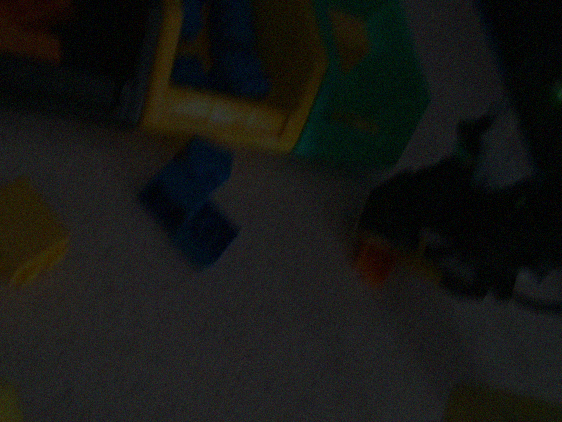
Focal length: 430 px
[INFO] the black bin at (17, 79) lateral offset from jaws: 4.4 in to the left
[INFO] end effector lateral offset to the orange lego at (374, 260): 4.8 in to the right
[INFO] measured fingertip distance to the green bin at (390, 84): 14.4 in
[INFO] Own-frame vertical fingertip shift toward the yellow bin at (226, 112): up
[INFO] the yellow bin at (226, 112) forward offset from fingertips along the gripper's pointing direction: 8.7 in
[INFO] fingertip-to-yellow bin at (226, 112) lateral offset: 0.2 in to the left
